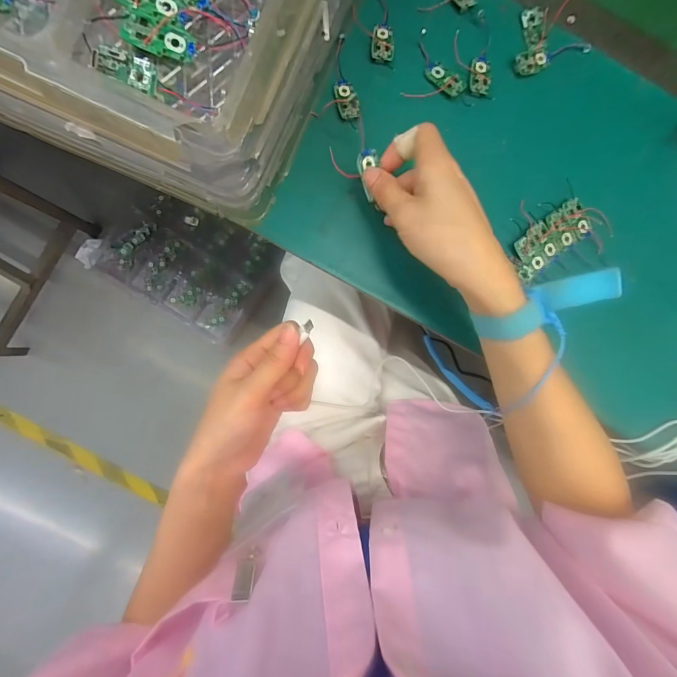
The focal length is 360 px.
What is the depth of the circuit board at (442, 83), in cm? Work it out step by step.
Edges: (424, 71), (464, 91)
Real size ≈ 3.9 cm
Size in pixels = √((464 − 424)² + (91 − 71)²) = 45 px
Depth = focal length × real size / size in pixels = 360 × 3.9 / 45 = 31.2 cm
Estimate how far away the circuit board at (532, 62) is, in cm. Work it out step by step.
Edges: (513, 63), (547, 63)
Real size ≈ 3.1 cm
Size in pixels = 547 − 513 = 34 px
Depth = focal length × real size / size in pixels = 360 × 3.1 / 34 = 32.8 cm
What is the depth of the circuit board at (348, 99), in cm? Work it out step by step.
Edges: (341, 81), (352, 122)
Real size ≈ 3.7 cm
Size in pixels = √((352 − 341)² + (122 − 81)²) = 42 px
Depth = focal length × real size / size in pixels = 360 × 3.7 / 42 = 31.7 cm
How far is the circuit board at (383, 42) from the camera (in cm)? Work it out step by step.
Edges: (382, 24), (382, 64)
Real size ≈ 3.5 cm
Size in pixels = 64 − 24 = 40 px
Depth = focal length × real size / size in pixels = 360 × 3.5 / 40 = 31.5 cm
